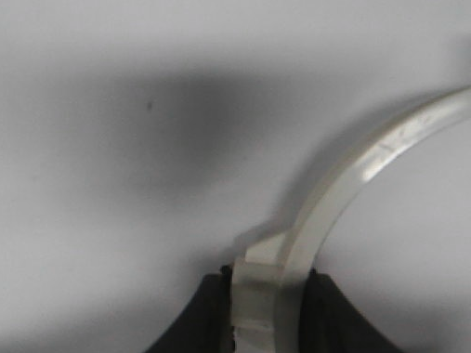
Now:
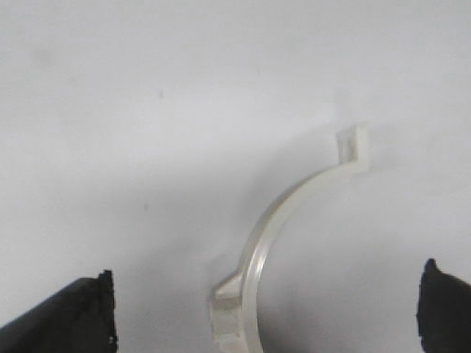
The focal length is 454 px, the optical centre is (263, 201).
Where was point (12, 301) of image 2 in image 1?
out of view
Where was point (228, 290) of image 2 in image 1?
[266, 253]
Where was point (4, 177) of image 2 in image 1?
out of view
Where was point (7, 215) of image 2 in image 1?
out of view
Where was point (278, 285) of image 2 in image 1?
[332, 254]
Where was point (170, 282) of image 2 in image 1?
[174, 229]
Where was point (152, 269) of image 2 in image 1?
[148, 206]
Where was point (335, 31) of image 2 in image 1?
out of view
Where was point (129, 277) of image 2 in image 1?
[111, 213]
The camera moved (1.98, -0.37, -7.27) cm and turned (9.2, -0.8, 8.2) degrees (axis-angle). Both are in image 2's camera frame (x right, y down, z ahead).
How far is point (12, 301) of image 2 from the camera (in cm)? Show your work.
Match in image 1: out of view, so can't triangulate
Estimated depth ≈ 18.5 cm
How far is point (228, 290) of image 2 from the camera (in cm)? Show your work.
Match in image 1: (266, 253)
Lens distortion: small
Corrected for the turn = (266, 253) rotated by (-9.2, 0.8, -8.2) degrees = (285, 327)
Shift in x = 285 − 228 = 57 px
Pixels from centre = 285 − 263 = 22 px
Depth = (focal length × move right − pixels from centre × move ahead) / shift = (454 × 1.98 − 22 × (-7.27)) / 57 = (898.92 − (-159.94)) / 57 = 1058.86 / 57 = 18.6 cm
